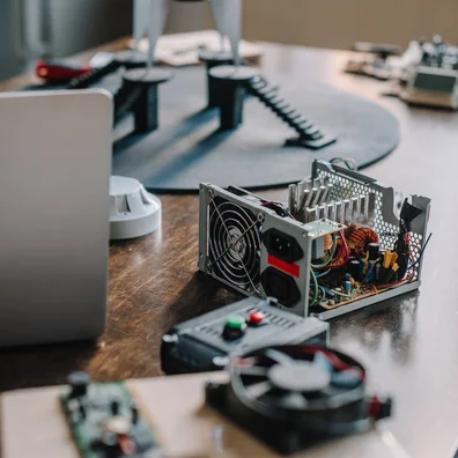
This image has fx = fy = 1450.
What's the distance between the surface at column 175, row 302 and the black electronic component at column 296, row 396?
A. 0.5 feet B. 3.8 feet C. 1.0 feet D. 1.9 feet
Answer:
C. 1.0 feet
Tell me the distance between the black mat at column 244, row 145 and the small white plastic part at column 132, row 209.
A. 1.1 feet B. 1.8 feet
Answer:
A. 1.1 feet
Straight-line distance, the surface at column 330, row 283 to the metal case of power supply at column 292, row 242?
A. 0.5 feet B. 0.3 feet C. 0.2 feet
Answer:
B. 0.3 feet
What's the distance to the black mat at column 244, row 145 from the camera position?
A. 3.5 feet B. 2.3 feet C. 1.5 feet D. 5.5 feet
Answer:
D. 5.5 feet
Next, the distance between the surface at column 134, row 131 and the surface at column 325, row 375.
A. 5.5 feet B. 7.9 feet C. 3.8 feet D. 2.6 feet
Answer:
D. 2.6 feet
